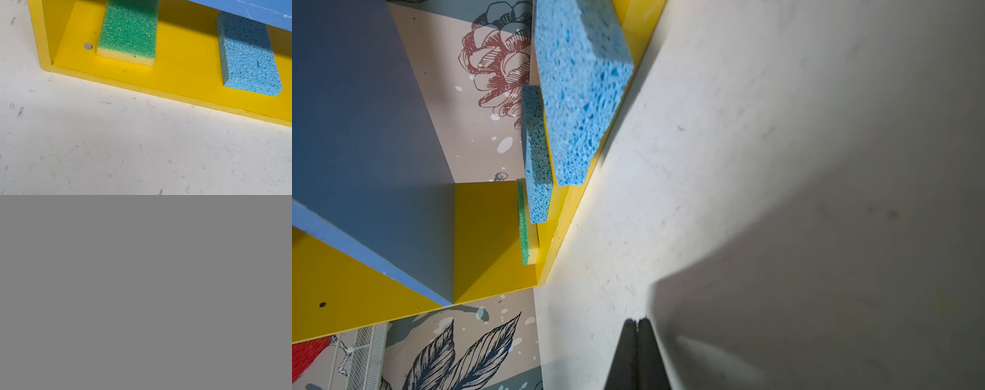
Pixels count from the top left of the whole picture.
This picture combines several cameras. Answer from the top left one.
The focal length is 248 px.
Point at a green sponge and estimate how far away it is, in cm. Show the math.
Position in the image: (127, 24)
Edges: (103, 16), (156, 28)
Apparent size = sqrt((156 - 103)^2 + (28 - 16)^2) = 54 px
Physical size: about 6.5 cm
Depth = focal length * physical size / apparent size = 248 * 6.5 / 54 = 29.9 cm
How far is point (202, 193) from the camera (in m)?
0.254
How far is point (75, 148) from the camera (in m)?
0.245
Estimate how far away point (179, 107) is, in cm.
29.9
